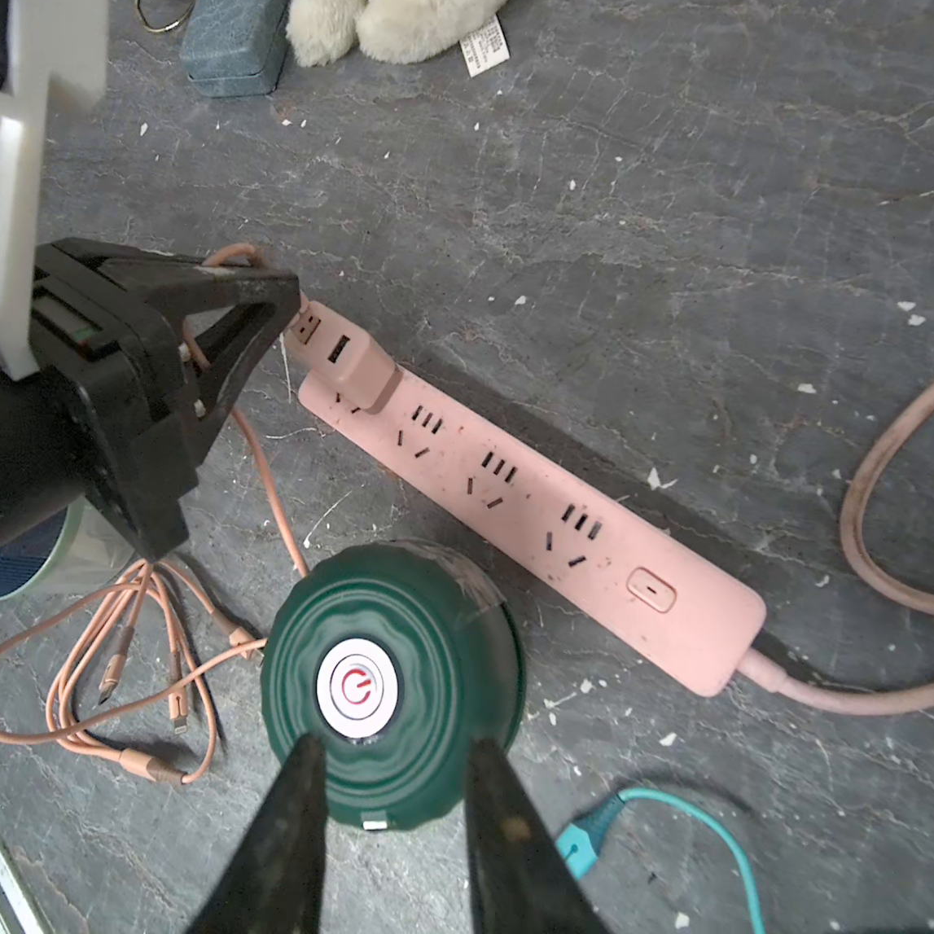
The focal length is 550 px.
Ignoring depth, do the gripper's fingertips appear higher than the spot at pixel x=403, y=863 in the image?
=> Yes.
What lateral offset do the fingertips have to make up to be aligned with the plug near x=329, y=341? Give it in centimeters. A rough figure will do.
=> From here, 3 cm to the left.
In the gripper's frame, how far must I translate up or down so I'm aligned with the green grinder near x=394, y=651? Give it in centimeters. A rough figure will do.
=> The gripper should go 4 cm down.
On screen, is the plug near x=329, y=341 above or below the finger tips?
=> In the picture, the plug near x=329, y=341 is above the finger tips.
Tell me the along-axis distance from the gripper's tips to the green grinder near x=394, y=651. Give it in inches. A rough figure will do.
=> 2 in along the approach axis.
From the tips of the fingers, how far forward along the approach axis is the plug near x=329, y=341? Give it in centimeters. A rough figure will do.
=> 17 cm.
